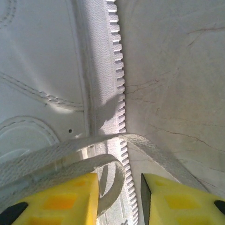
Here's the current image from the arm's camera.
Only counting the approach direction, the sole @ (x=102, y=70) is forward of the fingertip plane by 2.9 cm.
